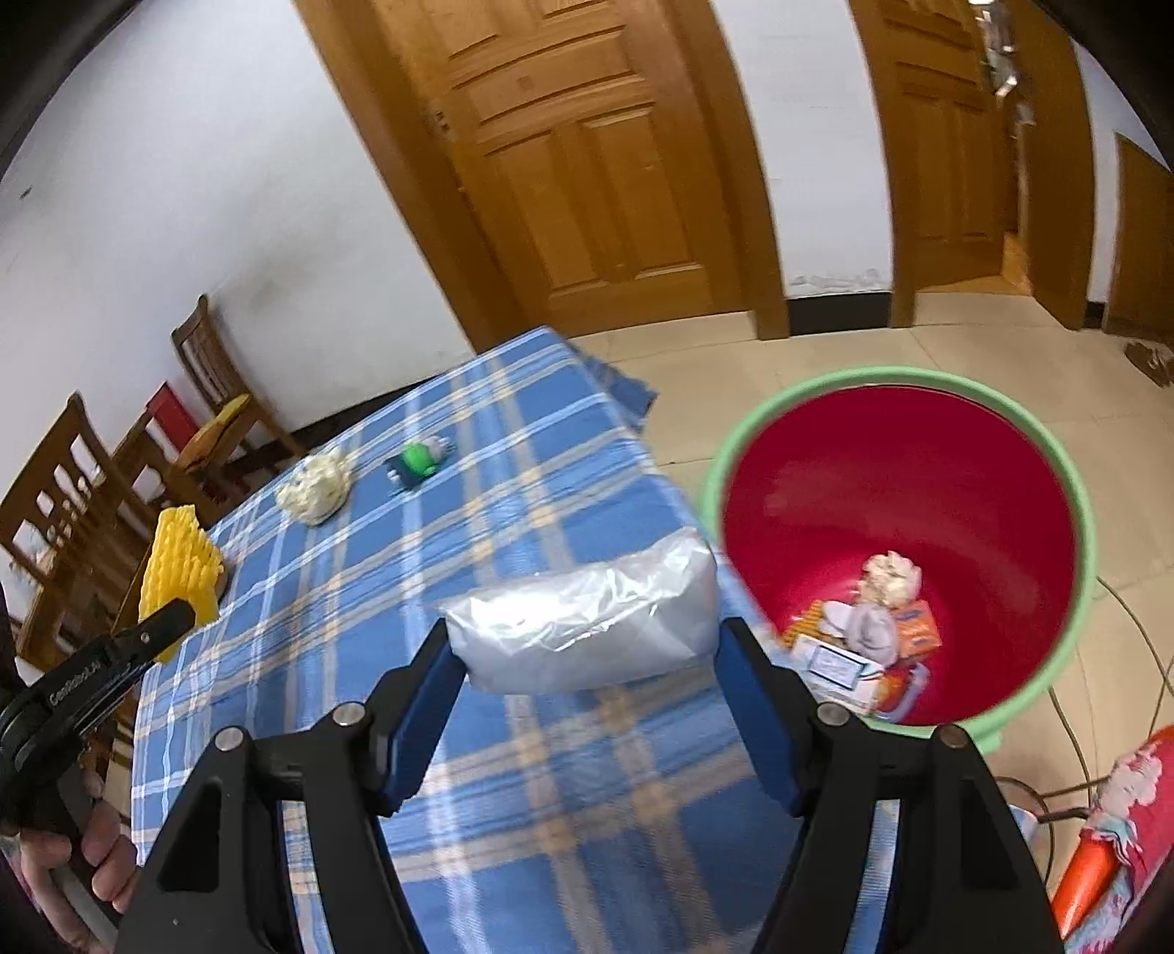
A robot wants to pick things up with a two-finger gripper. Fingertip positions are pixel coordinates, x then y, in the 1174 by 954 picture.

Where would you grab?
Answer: [[386, 490], [456, 434]]

